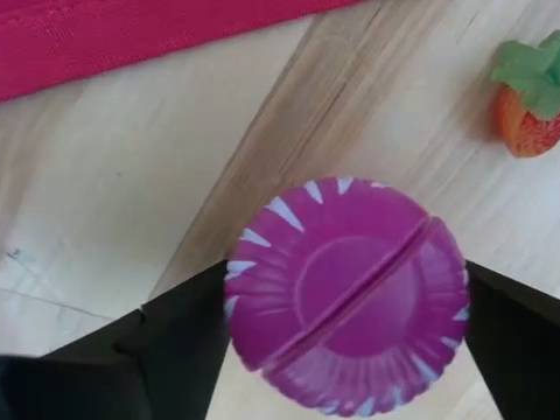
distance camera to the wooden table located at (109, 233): 95 millimetres.
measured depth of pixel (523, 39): 96 millimetres.
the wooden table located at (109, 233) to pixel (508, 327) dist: 93 millimetres.
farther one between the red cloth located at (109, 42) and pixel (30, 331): Pixel (30, 331).
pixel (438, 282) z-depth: 76 millimetres.
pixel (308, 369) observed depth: 76 millimetres.
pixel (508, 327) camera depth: 75 millimetres.
